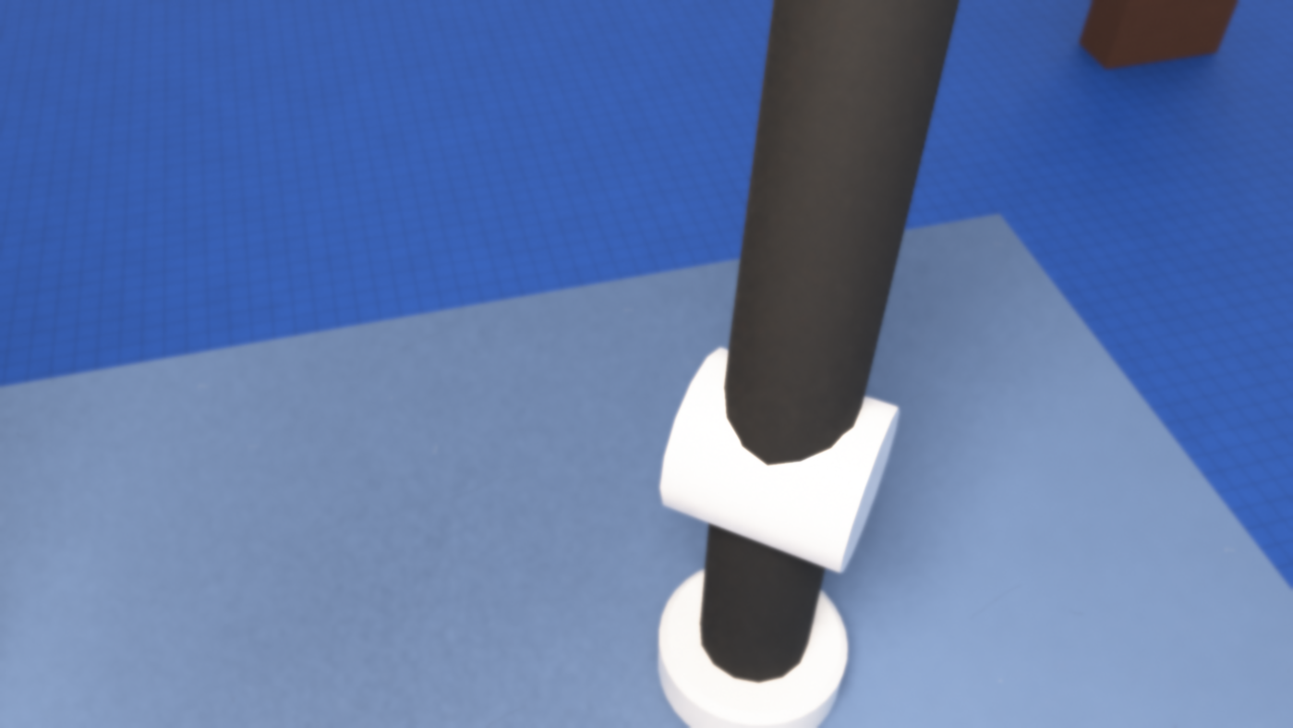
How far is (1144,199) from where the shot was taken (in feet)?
7.262

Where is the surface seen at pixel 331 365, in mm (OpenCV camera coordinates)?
(-212, 1, 786)

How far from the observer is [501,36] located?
2583mm

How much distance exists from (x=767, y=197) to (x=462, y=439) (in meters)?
0.390

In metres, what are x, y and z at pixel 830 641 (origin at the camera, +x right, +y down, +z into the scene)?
(0.095, 0.143, 0.605)

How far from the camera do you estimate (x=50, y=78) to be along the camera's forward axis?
7.983 feet

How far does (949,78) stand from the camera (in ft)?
8.191

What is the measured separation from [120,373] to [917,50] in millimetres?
613

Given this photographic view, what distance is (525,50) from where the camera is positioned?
2544 millimetres

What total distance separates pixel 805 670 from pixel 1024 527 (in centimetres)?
19.0

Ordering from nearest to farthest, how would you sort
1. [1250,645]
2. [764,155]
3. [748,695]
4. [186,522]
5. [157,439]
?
1. [764,155]
2. [748,695]
3. [1250,645]
4. [186,522]
5. [157,439]

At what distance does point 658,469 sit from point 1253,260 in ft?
5.763

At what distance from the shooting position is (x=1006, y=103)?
7.984 feet

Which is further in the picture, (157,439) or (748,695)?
(157,439)

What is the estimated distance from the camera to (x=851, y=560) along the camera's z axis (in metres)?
0.683

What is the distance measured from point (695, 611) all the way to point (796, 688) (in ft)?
0.217

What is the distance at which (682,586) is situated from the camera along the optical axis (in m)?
0.630

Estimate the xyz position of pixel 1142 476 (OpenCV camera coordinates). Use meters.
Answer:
(0.310, 0.070, 0.731)

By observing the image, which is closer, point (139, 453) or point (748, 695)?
point (748, 695)

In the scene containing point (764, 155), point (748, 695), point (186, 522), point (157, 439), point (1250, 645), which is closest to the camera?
point (764, 155)

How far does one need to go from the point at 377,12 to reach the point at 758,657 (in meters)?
2.371

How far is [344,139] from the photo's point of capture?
7.549 feet
